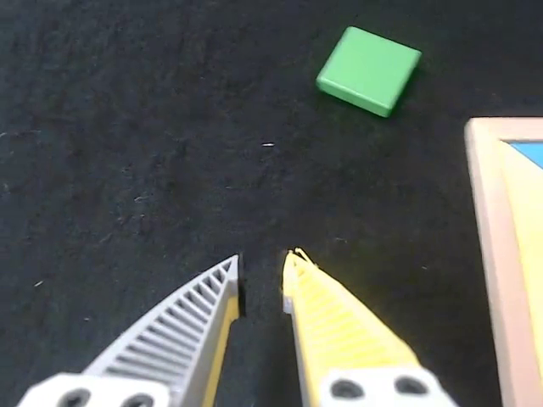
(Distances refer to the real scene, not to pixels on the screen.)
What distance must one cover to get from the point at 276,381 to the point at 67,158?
0.444 ft

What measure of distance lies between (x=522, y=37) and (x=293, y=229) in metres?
0.14

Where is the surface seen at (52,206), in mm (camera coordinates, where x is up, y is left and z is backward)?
(-4, 95, -175)

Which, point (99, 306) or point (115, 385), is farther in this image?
point (99, 306)

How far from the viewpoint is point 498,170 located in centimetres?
15.9

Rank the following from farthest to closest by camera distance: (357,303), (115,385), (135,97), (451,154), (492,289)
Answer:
(135,97), (451,154), (492,289), (357,303), (115,385)

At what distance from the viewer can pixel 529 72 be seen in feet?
0.58

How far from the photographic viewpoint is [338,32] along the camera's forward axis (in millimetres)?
191

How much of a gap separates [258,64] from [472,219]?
0.12 m

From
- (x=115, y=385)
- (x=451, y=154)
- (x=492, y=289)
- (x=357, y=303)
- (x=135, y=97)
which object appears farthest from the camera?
(x=135, y=97)

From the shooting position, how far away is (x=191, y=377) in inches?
3.11

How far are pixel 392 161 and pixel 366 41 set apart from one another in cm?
5.9

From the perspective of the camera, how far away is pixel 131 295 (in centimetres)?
15.9

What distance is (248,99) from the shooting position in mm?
183

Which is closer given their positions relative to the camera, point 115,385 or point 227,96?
point 115,385

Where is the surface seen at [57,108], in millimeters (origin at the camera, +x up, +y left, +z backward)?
(44, 101, -191)

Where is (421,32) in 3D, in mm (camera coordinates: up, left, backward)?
(80, -77, -187)

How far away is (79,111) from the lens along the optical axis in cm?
18.9

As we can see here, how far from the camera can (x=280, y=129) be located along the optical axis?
0.581ft

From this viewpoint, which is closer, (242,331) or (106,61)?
(242,331)

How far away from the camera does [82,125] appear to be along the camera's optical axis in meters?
0.19

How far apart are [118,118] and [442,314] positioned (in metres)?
0.17

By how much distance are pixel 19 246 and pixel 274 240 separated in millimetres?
112
